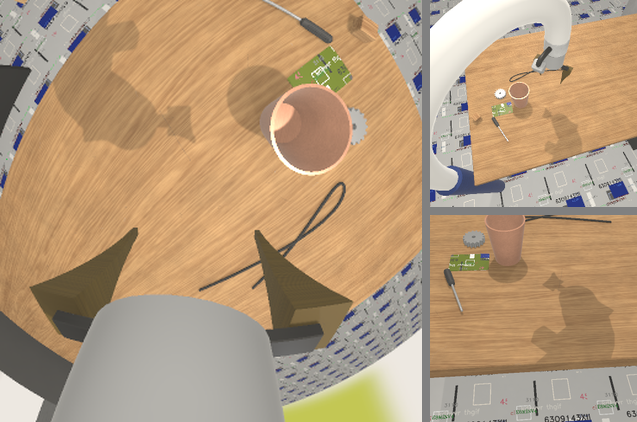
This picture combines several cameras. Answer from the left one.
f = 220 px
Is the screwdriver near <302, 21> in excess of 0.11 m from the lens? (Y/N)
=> Y
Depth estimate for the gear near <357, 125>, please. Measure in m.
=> 0.237
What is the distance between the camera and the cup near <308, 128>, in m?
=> 0.233
